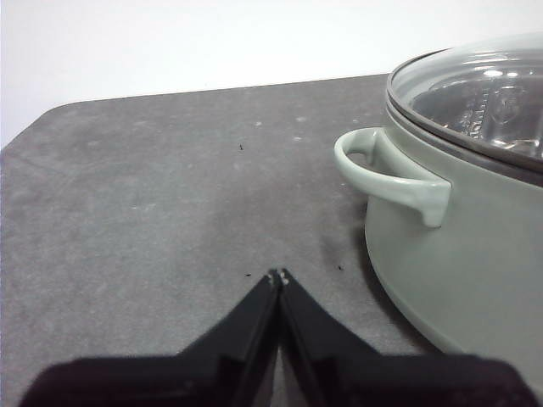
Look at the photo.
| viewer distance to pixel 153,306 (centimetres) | 29 |
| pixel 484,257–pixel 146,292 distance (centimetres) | 24 |
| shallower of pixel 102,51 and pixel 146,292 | pixel 146,292 |
